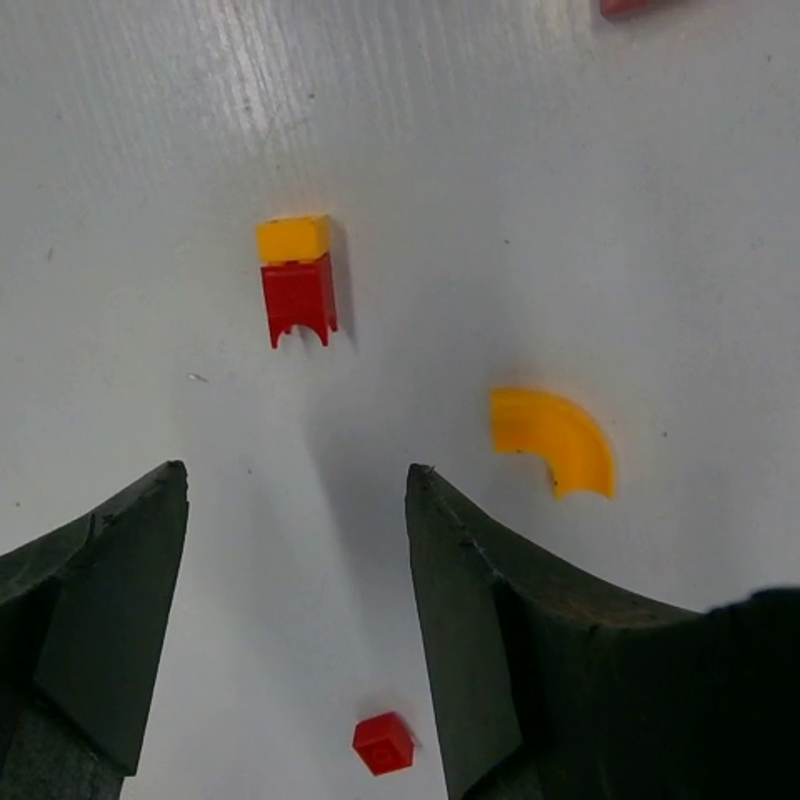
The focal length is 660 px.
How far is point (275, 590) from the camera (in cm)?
22.8
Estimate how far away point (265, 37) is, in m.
0.17
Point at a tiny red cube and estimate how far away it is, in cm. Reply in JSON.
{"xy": [382, 740], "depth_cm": 23.1}
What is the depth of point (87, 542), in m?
0.10
